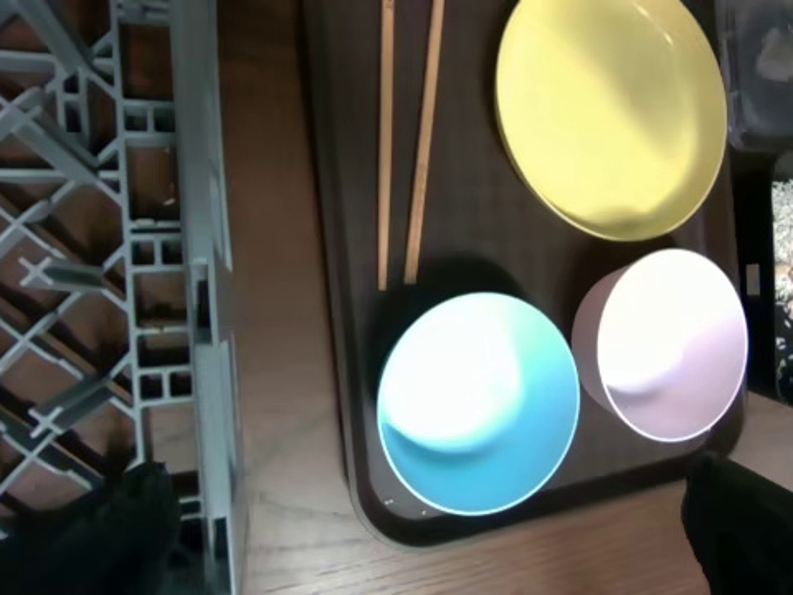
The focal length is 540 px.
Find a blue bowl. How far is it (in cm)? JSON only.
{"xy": [479, 402], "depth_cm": 33.4}
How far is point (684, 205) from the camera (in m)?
0.38
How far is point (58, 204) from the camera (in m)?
0.26
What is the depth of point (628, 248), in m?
0.38
